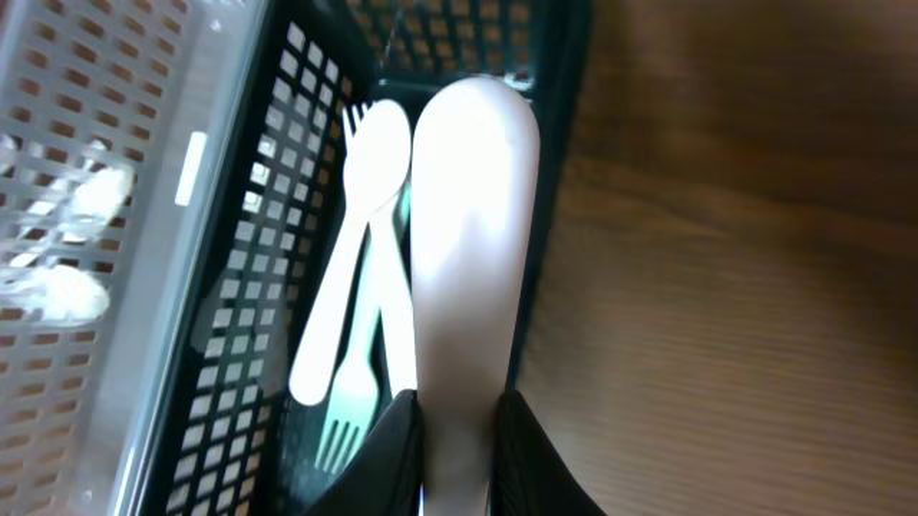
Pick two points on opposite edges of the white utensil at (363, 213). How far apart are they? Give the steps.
Actual size: about 16.0 cm
Opposite edges: (311, 404), (393, 103)
Size in pixels = sqrt((393 - 311)^2 + (404 - 103)^2) = 312 px
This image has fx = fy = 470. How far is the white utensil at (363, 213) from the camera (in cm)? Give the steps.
Distance from the camera = focal length * actual size / size in pixels = 470 * 16.0 / 312 = 24.1 cm
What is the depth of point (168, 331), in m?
0.173
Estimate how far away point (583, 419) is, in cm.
22.6
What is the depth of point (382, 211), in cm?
23.7
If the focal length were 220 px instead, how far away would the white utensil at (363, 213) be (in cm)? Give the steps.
Distance from the camera = focal length * actual size / size in pixels = 220 * 16.0 / 312 = 11.3 cm
